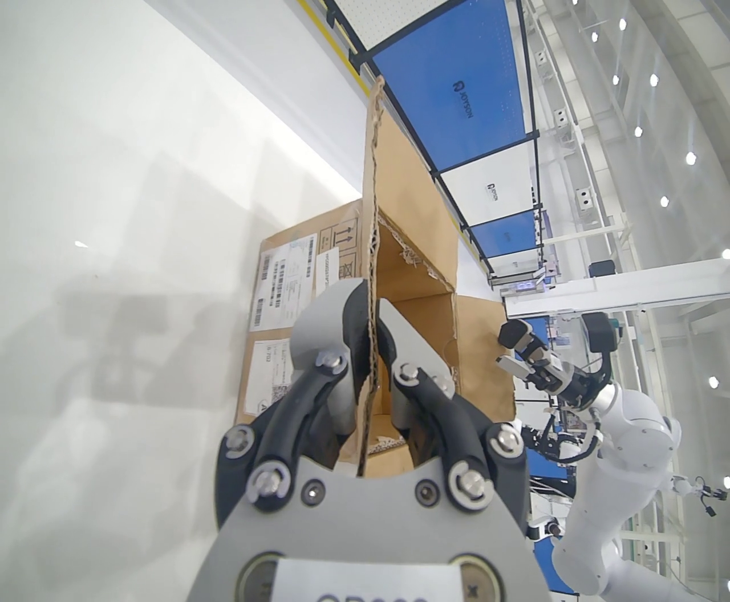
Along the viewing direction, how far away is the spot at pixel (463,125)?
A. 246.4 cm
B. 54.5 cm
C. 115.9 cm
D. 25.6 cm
A
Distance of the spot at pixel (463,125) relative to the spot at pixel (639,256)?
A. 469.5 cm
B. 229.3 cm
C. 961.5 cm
A
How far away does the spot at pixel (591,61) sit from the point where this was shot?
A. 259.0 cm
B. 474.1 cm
B
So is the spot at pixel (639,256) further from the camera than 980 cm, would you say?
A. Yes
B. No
B
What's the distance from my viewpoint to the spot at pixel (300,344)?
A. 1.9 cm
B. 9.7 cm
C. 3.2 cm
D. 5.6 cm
B
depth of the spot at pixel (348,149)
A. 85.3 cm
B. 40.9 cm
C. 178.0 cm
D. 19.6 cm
C
